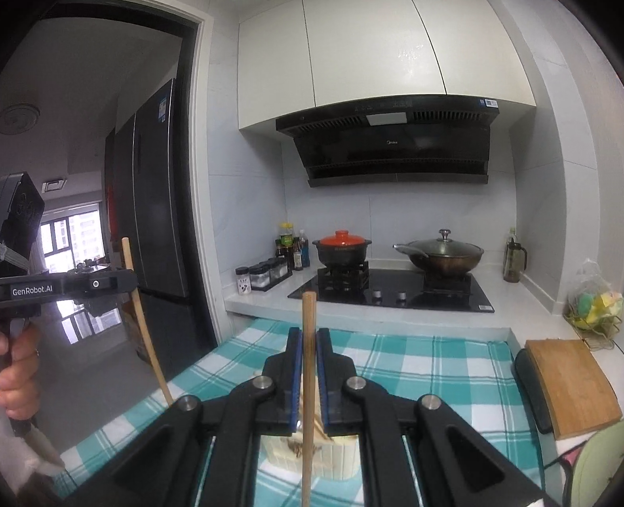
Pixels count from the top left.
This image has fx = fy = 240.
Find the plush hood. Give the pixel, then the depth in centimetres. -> can't see any plush hood
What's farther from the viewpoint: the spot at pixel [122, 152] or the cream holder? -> spot at pixel [122, 152]
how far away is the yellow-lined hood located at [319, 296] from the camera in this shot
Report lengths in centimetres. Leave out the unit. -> not in this picture
